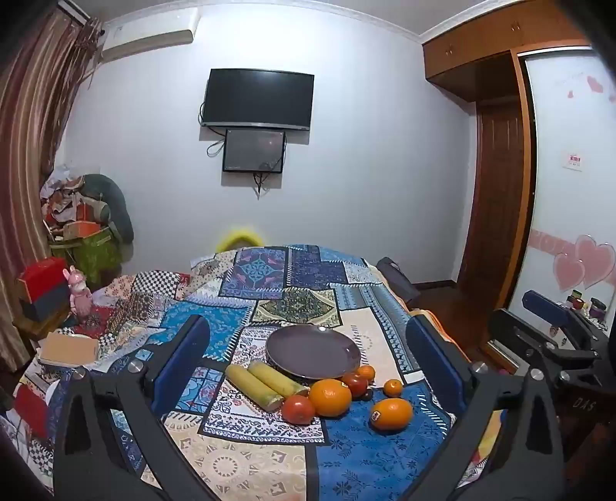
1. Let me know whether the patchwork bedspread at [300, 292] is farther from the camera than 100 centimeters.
no
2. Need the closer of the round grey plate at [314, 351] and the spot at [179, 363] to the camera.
That's the spot at [179, 363].
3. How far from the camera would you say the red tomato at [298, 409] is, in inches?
I'd say 10.8 inches.
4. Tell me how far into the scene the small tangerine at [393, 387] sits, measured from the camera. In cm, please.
34.4 centimeters from the camera.
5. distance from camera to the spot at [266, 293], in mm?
Roughly 718 millimeters.
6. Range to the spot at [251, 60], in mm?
I'd say 1260 millimeters.
